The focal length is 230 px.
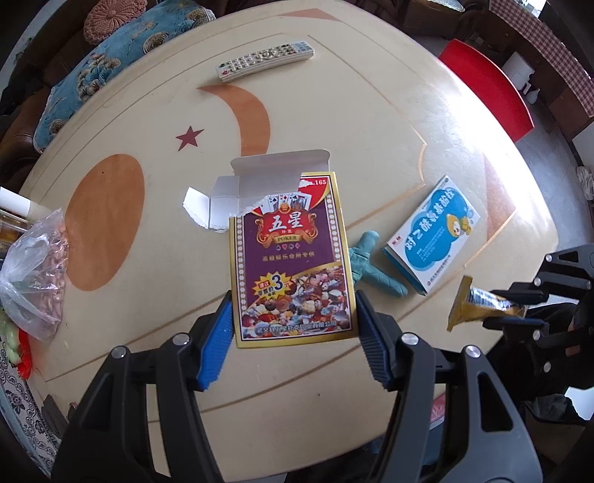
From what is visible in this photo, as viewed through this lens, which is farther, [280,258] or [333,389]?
[333,389]

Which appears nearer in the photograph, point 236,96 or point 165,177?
point 165,177

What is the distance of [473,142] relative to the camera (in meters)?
0.231

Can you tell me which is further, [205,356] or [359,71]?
[359,71]

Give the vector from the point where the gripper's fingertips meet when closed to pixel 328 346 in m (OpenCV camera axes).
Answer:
(0.028, 0.061, 0.058)

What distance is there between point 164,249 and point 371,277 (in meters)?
0.205

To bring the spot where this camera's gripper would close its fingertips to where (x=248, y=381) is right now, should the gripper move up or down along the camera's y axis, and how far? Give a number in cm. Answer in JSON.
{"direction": "down", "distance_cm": 10.0}

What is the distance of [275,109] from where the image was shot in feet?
0.795

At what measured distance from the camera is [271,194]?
0.394 ft

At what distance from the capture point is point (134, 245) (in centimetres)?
21.4

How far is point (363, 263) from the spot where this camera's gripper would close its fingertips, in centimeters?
8.1

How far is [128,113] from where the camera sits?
26.1cm

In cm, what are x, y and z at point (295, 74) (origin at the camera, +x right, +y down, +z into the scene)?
(-0.3, -22.8, 25.6)

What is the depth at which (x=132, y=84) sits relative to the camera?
0.923ft

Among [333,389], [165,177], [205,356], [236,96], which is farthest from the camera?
[236,96]

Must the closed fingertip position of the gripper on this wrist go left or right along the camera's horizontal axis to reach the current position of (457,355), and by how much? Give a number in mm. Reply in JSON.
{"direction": "right", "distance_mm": 64}

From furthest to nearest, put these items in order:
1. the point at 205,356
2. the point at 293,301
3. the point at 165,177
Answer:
the point at 165,177
the point at 293,301
the point at 205,356

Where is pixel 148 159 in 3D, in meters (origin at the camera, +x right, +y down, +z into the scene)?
(-0.192, -0.103, 0.236)

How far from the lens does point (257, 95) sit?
24.9 centimetres

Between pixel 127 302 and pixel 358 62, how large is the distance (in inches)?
17.66

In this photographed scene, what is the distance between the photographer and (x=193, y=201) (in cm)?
12.1

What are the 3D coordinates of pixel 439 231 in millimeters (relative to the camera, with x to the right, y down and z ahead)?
(132, -8, 183)

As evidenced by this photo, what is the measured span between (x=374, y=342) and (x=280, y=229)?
0.069 meters

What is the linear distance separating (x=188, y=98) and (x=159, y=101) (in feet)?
0.196

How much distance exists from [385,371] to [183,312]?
19.7 cm

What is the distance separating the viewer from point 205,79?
26.3 centimetres

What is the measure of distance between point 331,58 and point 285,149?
19.4 centimetres
